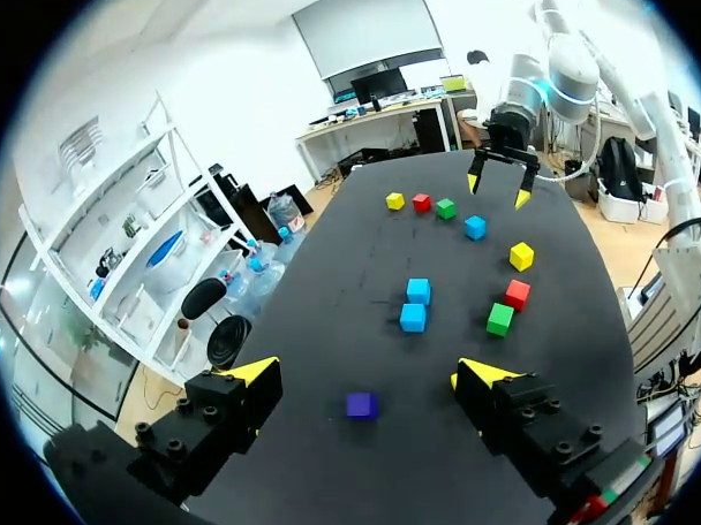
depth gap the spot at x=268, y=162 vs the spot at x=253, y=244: 0.94 metres
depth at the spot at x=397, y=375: 0.30 metres
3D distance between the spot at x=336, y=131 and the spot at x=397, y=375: 3.54 metres
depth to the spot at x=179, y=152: 1.59 metres
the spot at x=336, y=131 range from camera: 3.16 metres
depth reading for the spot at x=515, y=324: 0.27 metres
